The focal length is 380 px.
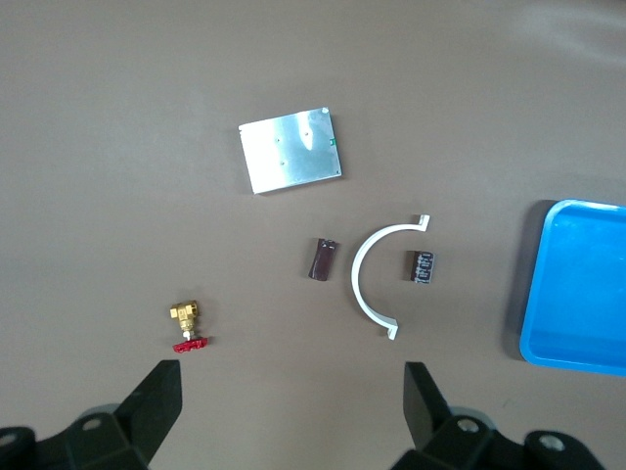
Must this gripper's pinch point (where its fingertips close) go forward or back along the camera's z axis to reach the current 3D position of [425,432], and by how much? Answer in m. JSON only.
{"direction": "back", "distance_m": 0.045}

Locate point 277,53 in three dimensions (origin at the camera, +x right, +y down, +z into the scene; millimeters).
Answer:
(-58, -277, 562)

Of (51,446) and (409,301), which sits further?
(409,301)

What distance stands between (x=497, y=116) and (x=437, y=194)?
0.149m

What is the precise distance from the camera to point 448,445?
96 millimetres

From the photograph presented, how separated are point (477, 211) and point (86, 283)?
0.627 metres

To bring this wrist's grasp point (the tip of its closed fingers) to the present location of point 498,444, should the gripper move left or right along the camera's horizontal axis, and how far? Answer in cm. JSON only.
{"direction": "right", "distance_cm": 6.0}

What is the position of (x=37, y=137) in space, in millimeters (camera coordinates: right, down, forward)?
(-421, -154, 568)

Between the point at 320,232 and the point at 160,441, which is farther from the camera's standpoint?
the point at 320,232

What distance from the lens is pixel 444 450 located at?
9.3 cm

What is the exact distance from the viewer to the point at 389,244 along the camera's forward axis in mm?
598

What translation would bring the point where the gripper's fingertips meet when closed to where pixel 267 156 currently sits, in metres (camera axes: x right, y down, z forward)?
(-0.059, -0.181, 0.377)

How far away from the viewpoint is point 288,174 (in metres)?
0.546

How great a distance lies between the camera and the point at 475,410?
631mm

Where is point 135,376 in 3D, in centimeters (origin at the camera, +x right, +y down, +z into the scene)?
(-29.4, 22.3, 61.3)

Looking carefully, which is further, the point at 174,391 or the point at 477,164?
the point at 477,164

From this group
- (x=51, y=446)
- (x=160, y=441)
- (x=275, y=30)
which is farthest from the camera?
(x=275, y=30)

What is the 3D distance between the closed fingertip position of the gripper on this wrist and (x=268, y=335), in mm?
461

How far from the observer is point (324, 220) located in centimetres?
59.2

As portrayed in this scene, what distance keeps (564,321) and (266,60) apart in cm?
62.8

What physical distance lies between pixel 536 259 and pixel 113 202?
2.137 ft

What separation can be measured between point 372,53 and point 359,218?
248 millimetres

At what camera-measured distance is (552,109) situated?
0.578 metres

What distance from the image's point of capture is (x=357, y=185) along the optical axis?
1.924 feet

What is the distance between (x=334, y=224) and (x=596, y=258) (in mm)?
425

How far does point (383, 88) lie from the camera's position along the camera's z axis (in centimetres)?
57.0

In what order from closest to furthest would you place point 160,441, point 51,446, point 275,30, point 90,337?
1. point 51,446
2. point 160,441
3. point 275,30
4. point 90,337
